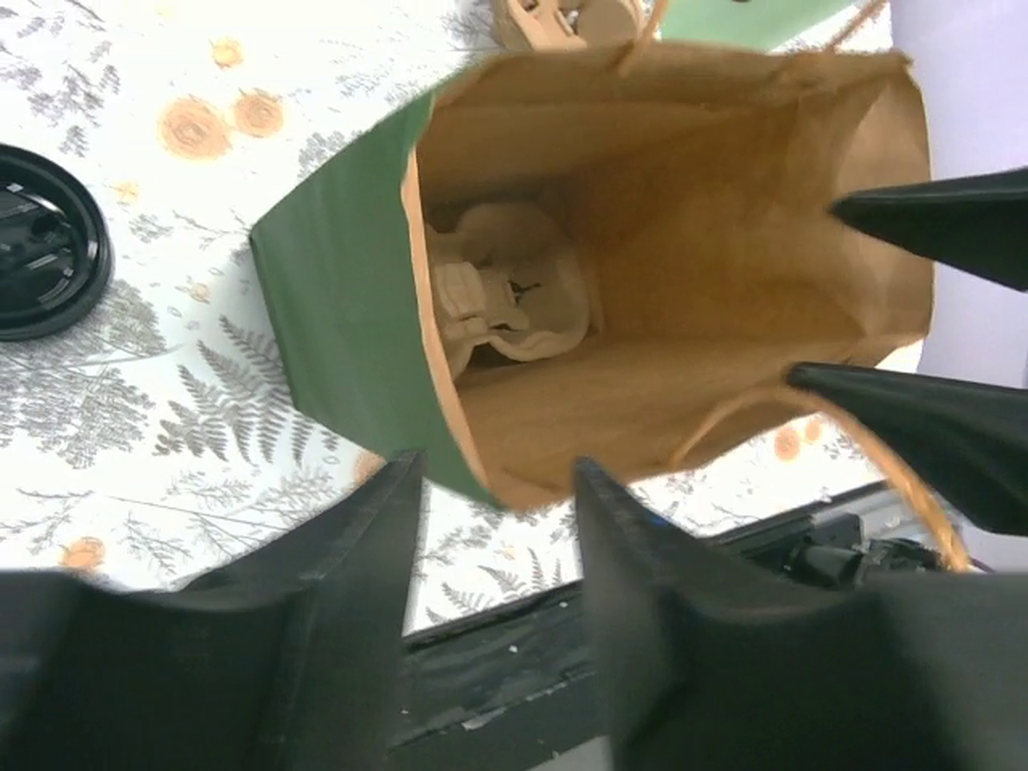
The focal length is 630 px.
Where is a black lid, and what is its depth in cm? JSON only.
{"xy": [55, 244], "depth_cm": 31.0}
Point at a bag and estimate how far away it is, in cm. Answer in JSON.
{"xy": [691, 169], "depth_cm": 31.9}
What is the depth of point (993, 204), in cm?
16.9
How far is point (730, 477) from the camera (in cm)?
57.7
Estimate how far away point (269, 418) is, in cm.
38.8
